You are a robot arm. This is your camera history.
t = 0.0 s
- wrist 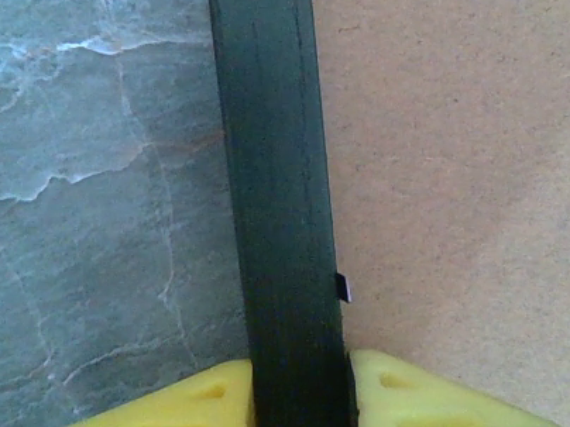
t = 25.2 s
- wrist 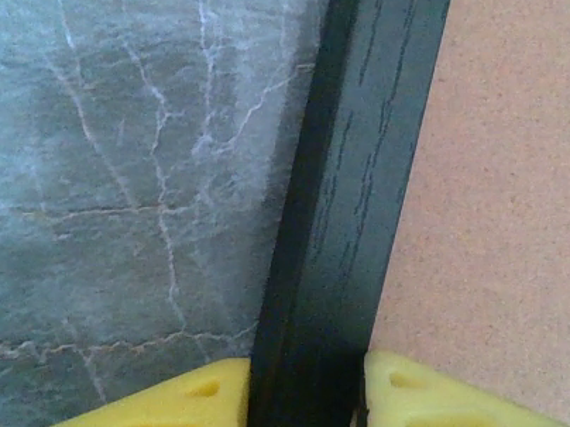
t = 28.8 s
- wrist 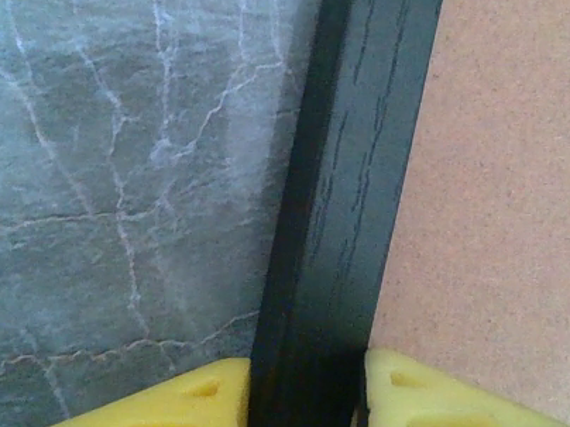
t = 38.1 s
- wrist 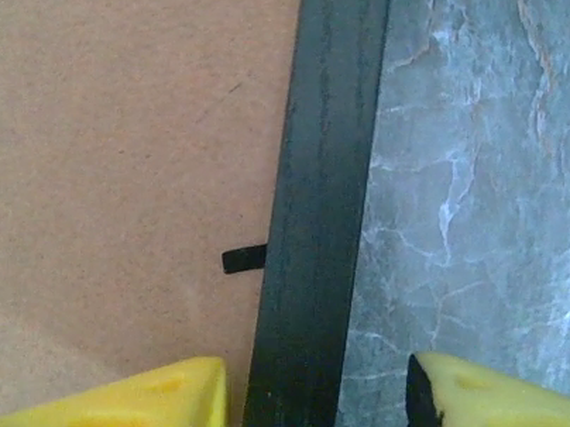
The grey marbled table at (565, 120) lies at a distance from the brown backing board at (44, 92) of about 5.0 inches.
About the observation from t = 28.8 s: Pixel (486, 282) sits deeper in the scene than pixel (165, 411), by 1.5 inches.
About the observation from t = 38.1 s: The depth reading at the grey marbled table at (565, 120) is 5.0 inches.
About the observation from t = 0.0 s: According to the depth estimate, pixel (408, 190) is 3.9 inches from the camera.
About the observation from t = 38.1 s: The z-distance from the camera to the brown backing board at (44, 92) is 5.5 inches.
